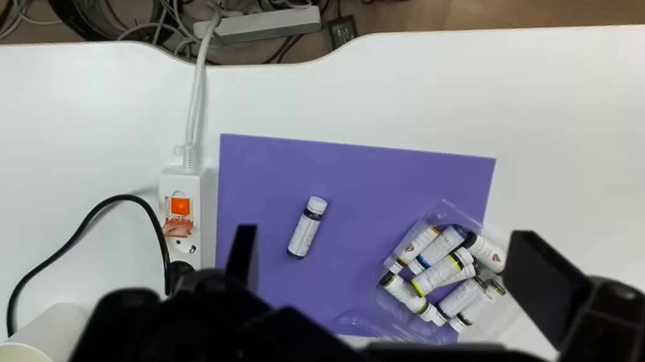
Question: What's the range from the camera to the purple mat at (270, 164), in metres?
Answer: 0.547 metres

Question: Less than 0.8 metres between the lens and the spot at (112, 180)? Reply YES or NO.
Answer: YES

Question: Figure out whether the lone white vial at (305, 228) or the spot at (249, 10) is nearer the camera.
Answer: the lone white vial at (305, 228)

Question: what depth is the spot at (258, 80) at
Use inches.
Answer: 20.5 inches

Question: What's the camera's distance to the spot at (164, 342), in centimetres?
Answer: 10.7 centimetres

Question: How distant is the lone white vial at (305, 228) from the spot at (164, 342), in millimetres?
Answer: 439 millimetres

